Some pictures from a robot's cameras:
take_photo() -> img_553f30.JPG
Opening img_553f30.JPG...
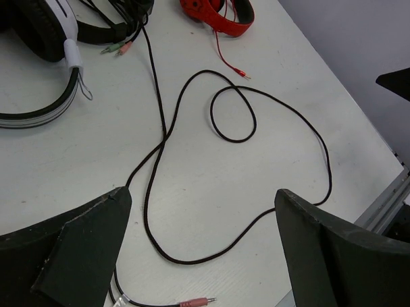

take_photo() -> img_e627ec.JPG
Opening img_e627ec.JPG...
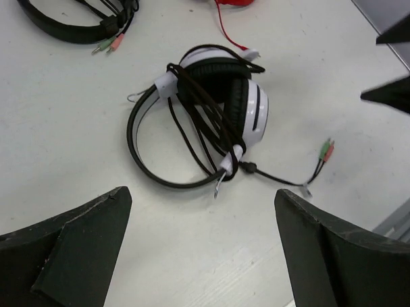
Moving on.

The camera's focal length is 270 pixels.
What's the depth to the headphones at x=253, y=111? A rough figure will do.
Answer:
32 cm
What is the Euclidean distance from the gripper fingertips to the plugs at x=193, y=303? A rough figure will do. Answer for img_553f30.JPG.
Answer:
22 cm
